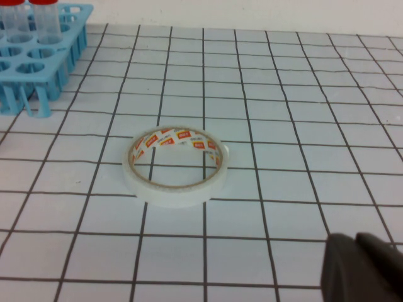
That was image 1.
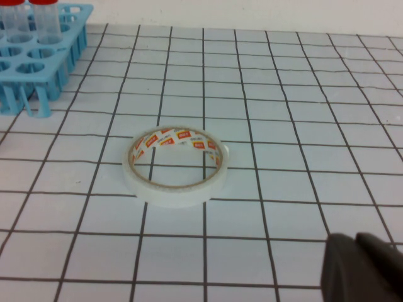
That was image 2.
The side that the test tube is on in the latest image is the left.
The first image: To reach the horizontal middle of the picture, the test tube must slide right.
